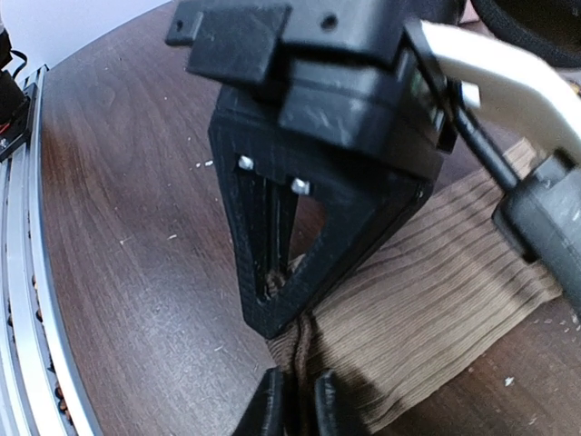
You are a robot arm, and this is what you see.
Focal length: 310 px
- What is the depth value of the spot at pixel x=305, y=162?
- approx. 7.6 cm
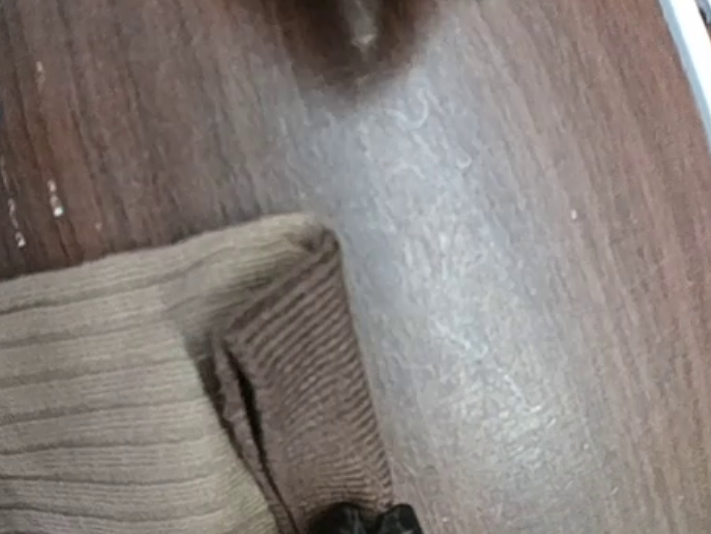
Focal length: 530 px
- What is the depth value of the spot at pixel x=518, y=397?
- approx. 10.6 cm
